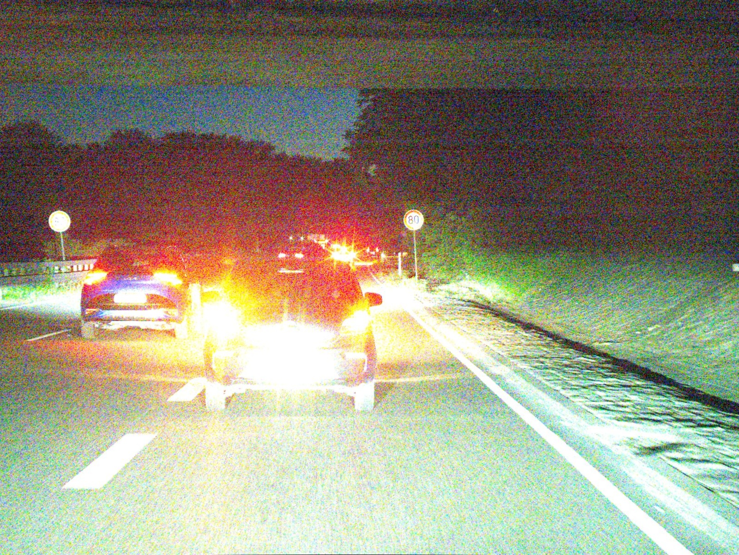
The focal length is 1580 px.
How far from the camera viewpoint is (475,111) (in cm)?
7744

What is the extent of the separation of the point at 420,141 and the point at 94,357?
49.2 m

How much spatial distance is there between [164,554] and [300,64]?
28.3 metres

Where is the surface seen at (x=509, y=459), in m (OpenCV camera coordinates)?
(1.05, 1.36, 11.97)

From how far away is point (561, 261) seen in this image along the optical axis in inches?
2075

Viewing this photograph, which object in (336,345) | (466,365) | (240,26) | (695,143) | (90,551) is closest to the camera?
(90,551)

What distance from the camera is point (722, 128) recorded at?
68.4m

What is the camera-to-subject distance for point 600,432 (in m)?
13.3

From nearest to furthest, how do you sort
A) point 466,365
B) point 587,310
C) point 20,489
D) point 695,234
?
point 20,489 < point 466,365 < point 587,310 < point 695,234

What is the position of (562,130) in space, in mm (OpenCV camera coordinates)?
(8535, -6440, 70006)

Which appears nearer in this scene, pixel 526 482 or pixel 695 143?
pixel 526 482

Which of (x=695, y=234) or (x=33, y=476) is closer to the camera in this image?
(x=33, y=476)

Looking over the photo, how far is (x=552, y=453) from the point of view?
485 inches

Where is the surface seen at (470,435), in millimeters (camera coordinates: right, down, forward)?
(863, 1338, 13554)

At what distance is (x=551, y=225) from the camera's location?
54492 mm

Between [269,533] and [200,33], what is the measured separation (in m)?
20.1

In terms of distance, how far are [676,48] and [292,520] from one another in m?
24.2

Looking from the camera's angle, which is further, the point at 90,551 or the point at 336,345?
the point at 336,345

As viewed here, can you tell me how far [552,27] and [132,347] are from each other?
9.86 metres

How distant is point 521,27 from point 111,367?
11609 mm

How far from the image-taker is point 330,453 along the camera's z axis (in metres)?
12.3

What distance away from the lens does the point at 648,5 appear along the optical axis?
99.4 feet

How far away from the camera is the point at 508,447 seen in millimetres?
12814
